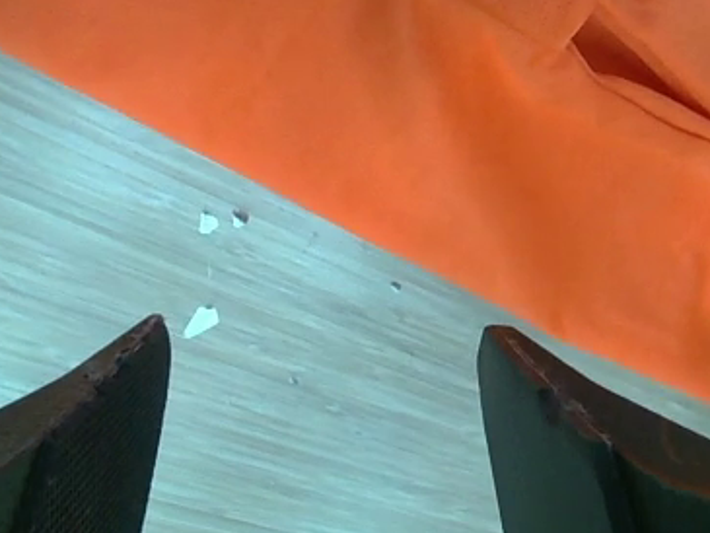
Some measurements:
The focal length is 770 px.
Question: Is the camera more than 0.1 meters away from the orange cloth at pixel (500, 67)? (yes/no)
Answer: Yes.

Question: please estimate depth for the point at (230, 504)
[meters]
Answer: ~0.336 meters.

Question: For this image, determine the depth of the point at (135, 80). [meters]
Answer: ~0.215 meters.

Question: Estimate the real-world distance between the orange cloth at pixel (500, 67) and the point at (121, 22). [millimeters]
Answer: ~108 millimeters.

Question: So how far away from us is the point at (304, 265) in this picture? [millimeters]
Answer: ~269 millimeters.

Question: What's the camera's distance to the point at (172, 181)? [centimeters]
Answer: ~24.0 centimeters.

